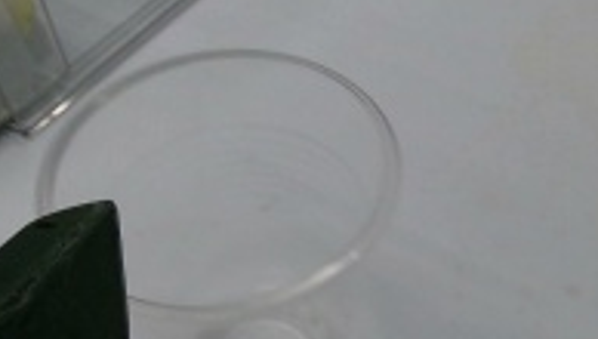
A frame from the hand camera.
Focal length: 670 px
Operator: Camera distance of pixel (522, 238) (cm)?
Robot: 23.0cm.
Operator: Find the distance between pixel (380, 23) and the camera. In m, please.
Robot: 0.315m.
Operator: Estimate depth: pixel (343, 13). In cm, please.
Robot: 32.1cm.
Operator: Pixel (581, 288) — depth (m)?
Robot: 0.216m.
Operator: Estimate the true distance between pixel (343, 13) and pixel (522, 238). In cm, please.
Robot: 14.5cm.
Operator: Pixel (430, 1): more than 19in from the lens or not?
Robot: Nope.
